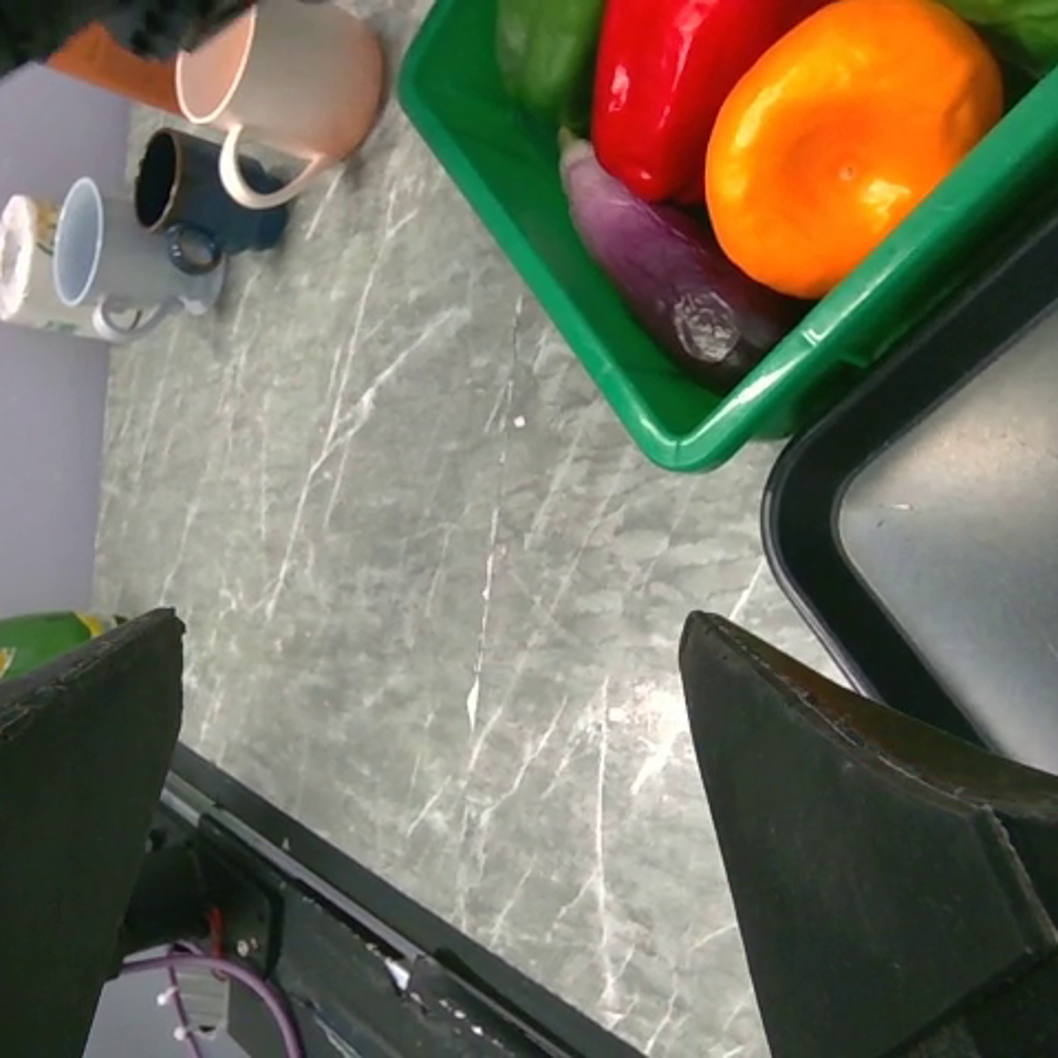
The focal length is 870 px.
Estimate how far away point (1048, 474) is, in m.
0.257
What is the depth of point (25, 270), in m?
0.667
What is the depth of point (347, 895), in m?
0.508
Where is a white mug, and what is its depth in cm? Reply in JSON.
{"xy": [115, 265], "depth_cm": 56.5}
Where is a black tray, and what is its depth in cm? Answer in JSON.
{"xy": [957, 523], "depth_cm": 27.4}
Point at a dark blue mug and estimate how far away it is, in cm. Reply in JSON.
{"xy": [184, 192], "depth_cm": 51.6}
